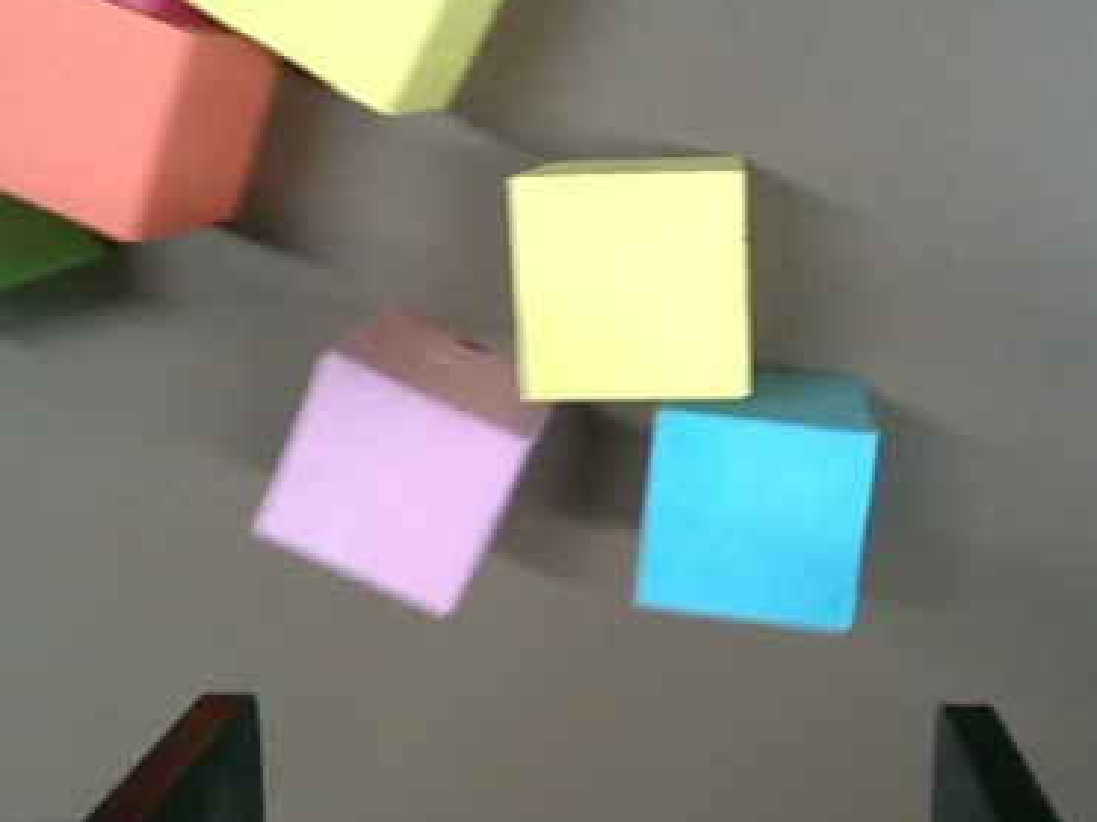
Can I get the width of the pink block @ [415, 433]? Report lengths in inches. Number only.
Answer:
2.4
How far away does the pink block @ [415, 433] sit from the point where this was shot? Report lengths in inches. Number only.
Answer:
12.4
